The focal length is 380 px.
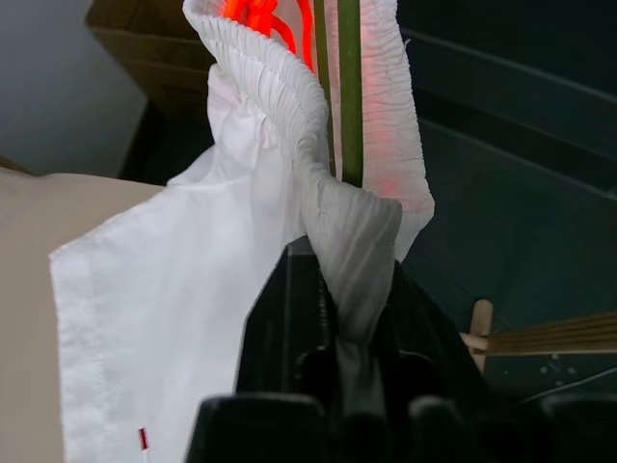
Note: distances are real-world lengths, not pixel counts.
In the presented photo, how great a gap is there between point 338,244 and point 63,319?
1.031ft

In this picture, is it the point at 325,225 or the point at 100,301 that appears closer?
the point at 325,225

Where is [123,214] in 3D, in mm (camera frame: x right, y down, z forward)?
(-154, -14, 325)

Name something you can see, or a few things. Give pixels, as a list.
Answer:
- hanger (481, 328)

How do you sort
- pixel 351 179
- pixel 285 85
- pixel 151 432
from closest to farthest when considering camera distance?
pixel 351 179 → pixel 285 85 → pixel 151 432

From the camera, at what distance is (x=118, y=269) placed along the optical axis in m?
0.31

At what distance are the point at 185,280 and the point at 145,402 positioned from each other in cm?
9.0

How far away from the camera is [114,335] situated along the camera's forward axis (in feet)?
0.95

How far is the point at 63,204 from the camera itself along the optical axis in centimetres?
33.9

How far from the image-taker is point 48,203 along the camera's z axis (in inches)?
13.46

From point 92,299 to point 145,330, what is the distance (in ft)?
0.18

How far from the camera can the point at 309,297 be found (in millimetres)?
63

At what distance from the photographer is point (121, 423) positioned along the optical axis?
0.27 m

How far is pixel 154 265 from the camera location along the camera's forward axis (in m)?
0.30

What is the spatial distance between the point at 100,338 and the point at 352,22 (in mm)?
299

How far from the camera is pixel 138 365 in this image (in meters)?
0.28

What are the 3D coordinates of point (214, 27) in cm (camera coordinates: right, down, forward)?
(-3.1, -7.0, 13.0)

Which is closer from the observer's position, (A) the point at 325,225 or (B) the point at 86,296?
(A) the point at 325,225
